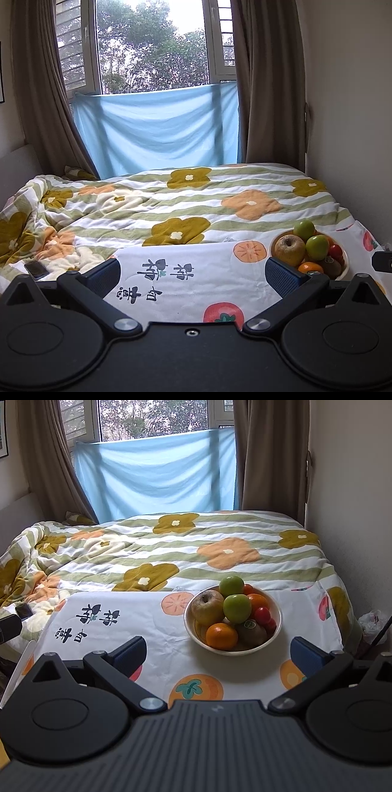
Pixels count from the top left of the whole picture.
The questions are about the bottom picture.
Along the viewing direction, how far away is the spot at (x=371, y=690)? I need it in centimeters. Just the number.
5.1

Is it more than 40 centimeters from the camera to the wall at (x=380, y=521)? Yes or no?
yes

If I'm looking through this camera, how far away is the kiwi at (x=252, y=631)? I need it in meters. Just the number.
0.409

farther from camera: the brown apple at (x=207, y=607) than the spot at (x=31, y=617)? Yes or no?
no

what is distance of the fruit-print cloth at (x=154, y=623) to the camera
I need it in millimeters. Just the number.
506

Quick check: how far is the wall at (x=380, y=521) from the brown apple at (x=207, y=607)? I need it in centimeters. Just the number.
85.3

